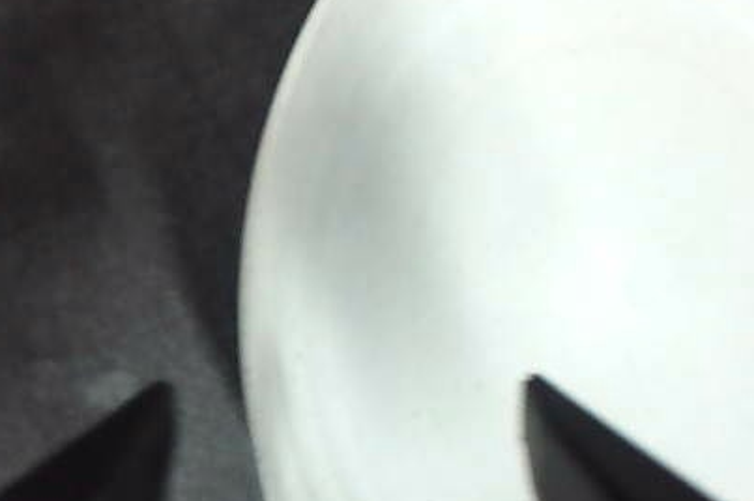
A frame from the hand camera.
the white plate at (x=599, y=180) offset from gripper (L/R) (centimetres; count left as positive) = -6
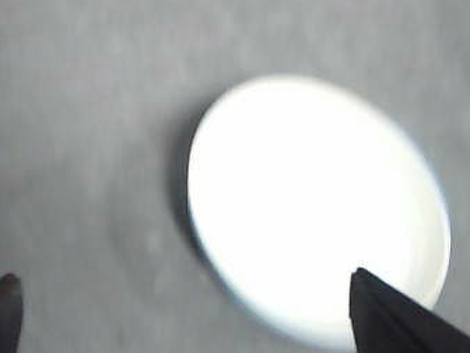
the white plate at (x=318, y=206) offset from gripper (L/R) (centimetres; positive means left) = -10
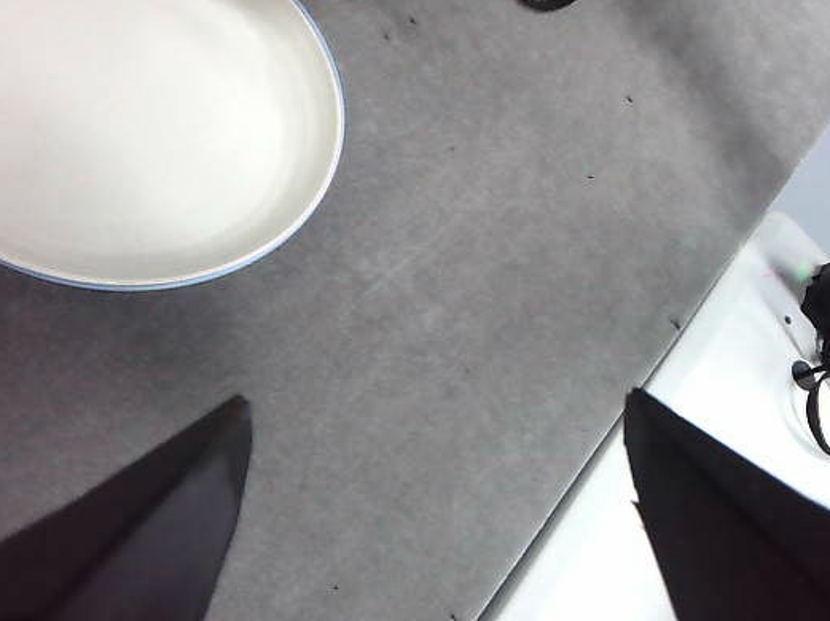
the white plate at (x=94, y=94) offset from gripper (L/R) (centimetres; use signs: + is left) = 16
